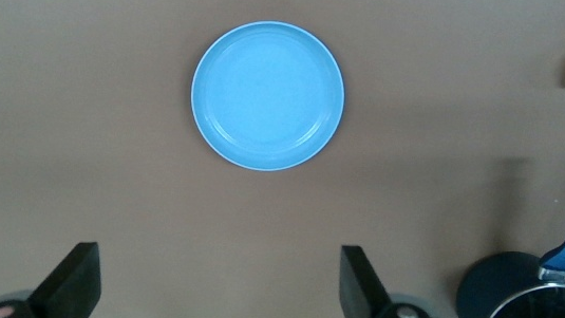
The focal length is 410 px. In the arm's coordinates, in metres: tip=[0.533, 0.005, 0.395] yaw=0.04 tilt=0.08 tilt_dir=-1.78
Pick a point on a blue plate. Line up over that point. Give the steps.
Blue plate: pixel (266, 97)
Where the gripper would land: (245, 93)
Gap right in the image ≈ 0.029 m
Gap up in the image ≈ -0.005 m
Image right, in the arm's axes = (cos(yaw), sin(yaw)) = (cos(0.04), sin(0.04)) = (0.999, 0.040)
Image up, in the arm's axes = (-sin(yaw), cos(yaw)) = (-0.040, 0.999)
Move = gap right × image right + gap up × image up = 0.029 × (0.999, 0.040) + (-0.005) × (-0.040, 0.999) = (0.029, -0.004) m
Target = tip + move = (0.533, 0.005) + (0.029, -0.004) = (0.562, 0.001) m
Distance to move = √(0.029² + (-0.004)²) = 0.029 m
Already lined up (within 0.02 m)? 0.029 ≥ 0.02, so no
